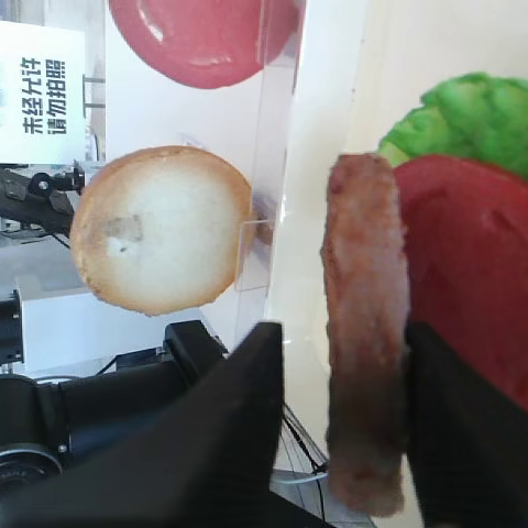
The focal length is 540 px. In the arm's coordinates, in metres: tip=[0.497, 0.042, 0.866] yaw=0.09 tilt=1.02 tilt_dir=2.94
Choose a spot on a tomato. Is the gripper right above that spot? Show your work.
Tomato: at (493, 298)
Spot straight below the gripper: (478, 328)
Gap right in the image: about 0.004 m
Gap up in the image: about 0.009 m
Image right, in the arm's axes = (cos(yaw), sin(yaw)) = (cos(0.09), sin(0.09)) = (0.996, 0.090)
Image up, in the arm's axes = (-sin(yaw), cos(yaw)) = (-0.090, 0.996)
Move = gap right * image right + gap up * image up = 0.004 * (0.996, 0.090) + 0.009 * (-0.090, 0.996) = (0.003, 0.009) m
Goal = tip + move = (0.497, 0.042) + (0.003, 0.009) = (0.500, 0.051) m
Length of the move = sqrt(0.003^2 + 0.009^2) = 0.009 m
Lined up (within 0.02 m)? 0.009 < 0.02, so yes
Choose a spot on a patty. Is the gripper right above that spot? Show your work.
Patty: at (366, 331)
Spot straight below the gripper: (478, 328)
Gap right in the image: about 0.010 m, after correcting for the viewing angle (in raw pixels, the point is left of the landing spot)
Gap up in the image: about 0.008 m
Image right, in the arm's axes = (cos(yaw), sin(yaw)) = (cos(0.09), sin(0.09)) = (0.996, 0.090)
Image up, in the arm's axes = (-sin(yaw), cos(yaw)) = (-0.090, 0.996)
Move = gap right * image right + gap up * image up = 0.010 * (0.996, 0.090) + 0.008 * (-0.090, 0.996) = (0.009, 0.009) m
Goal = tip + move = (0.497, 0.042) + (0.009, 0.009) = (0.506, 0.051) m
Length of the move = sqrt(0.009^2 + 0.009^2) = 0.013 m
Lined up (within 0.02 m)? 0.013 < 0.02, so yes
